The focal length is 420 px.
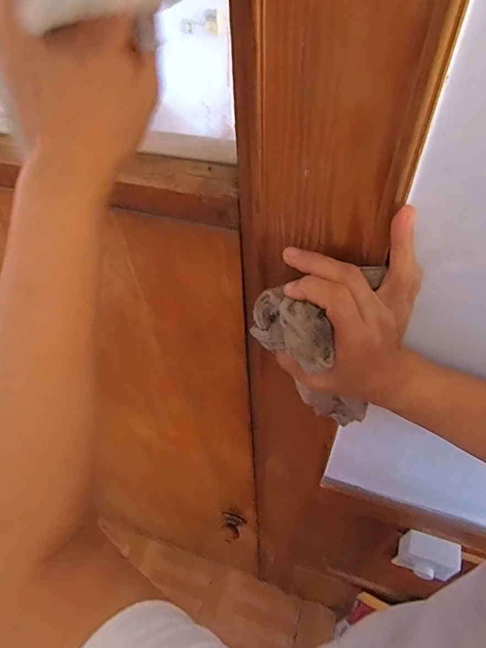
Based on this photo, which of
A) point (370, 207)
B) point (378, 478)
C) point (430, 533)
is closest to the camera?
point (370, 207)

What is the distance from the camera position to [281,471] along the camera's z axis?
75.0 centimetres

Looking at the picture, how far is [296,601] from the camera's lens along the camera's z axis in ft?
5.452

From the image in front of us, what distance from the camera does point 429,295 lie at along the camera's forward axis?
1.169 feet

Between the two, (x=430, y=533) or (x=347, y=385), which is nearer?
(x=347, y=385)

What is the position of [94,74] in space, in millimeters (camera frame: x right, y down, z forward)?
(-79, -132, 224)

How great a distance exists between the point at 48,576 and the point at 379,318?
272 mm

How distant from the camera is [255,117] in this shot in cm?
28.7

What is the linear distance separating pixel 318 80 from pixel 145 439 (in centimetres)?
78.8

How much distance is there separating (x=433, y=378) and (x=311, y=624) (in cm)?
165.9

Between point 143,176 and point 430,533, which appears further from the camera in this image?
point 430,533

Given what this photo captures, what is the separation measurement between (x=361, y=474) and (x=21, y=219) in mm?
613

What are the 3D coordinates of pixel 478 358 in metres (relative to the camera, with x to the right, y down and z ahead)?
(0.221, 0.032, 0.398)

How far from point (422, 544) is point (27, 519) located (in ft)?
2.373

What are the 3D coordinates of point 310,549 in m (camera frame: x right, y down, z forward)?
(0.188, 0.630, 1.182)

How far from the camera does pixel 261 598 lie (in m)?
1.940

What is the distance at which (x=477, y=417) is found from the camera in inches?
14.53

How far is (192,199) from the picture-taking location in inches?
14.32

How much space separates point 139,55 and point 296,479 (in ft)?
2.245

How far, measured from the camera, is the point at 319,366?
1.100 feet

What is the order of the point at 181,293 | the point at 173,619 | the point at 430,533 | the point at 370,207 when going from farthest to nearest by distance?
the point at 430,533 → the point at 181,293 → the point at 370,207 → the point at 173,619

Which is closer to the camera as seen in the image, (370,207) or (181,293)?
(370,207)

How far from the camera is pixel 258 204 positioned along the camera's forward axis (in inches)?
13.47
